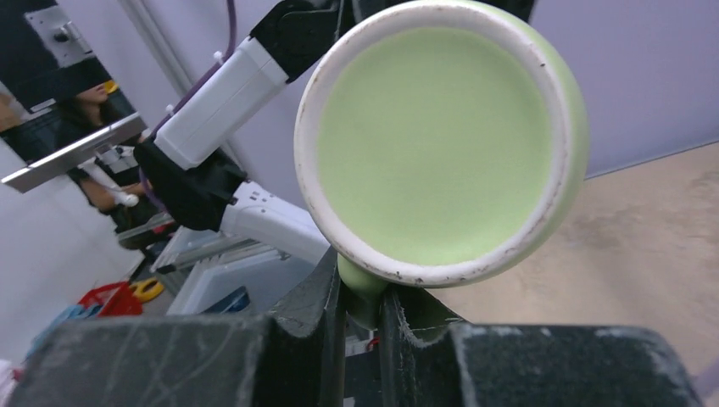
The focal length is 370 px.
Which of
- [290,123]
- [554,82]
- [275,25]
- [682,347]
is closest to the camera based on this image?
[554,82]

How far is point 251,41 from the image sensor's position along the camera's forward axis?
13.23 inches

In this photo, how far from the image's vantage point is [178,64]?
2.080 feet

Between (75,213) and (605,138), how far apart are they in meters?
2.956

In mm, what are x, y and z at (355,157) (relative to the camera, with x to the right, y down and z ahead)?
(-2, -11, 80)

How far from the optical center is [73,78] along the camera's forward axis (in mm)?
899

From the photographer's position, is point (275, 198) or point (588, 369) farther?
point (275, 198)

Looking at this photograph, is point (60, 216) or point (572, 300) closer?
point (572, 300)

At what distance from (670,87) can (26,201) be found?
296.8 cm

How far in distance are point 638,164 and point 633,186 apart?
0.100 m

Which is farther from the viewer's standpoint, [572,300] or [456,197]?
[572,300]

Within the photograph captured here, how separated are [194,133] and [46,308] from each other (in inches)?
96.70

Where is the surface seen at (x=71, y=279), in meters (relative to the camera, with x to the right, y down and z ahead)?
(-1.851, 0.444, 2.283)

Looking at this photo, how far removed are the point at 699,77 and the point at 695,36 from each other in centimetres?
7.8

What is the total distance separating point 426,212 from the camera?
78mm

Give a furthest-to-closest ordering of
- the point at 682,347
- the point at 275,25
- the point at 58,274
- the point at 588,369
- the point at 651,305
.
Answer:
the point at 58,274 > the point at 651,305 > the point at 682,347 > the point at 275,25 > the point at 588,369

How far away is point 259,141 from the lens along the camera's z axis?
0.734 metres

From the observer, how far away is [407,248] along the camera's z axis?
0.260 feet

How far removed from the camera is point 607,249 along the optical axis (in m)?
0.553

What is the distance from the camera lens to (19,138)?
6.726 feet

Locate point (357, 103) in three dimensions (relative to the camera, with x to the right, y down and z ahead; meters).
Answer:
(-0.002, -0.022, 0.078)

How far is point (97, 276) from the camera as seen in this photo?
8.057 ft

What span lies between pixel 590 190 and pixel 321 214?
723 millimetres
